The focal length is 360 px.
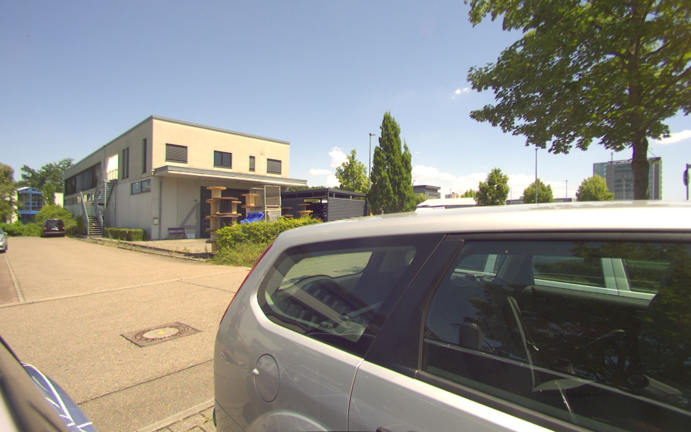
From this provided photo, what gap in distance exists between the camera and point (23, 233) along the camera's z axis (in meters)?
37.9

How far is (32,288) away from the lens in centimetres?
843

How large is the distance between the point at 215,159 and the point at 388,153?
14603 millimetres

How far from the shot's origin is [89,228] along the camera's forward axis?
33742 millimetres

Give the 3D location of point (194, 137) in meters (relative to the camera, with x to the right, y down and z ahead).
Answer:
(-11.73, -6.08, 29.02)

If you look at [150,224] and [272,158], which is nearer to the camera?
[150,224]

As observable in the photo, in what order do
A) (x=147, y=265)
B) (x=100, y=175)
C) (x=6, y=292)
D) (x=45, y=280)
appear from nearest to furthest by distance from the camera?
(x=6, y=292)
(x=45, y=280)
(x=147, y=265)
(x=100, y=175)

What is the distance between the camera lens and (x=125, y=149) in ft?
106

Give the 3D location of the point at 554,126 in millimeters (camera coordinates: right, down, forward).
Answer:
(5785, -2334, 9716)

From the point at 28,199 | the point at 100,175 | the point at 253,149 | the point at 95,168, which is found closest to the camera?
the point at 253,149

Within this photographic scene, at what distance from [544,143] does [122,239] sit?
28.8 m

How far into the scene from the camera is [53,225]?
36170mm

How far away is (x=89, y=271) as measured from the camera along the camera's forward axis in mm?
11205

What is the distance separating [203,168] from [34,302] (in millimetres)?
23617

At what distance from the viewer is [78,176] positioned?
5074 cm

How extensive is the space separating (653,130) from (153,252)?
65.8 ft

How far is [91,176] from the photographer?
4452 cm

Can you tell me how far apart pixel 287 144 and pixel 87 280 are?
27.3 meters

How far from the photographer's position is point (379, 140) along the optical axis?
2783 cm

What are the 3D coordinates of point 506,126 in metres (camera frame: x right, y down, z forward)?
(4.95, -2.54, 10.67)

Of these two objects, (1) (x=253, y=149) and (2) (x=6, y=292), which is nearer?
(2) (x=6, y=292)

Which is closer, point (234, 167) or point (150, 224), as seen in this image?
point (150, 224)

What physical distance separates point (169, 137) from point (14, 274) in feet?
61.7
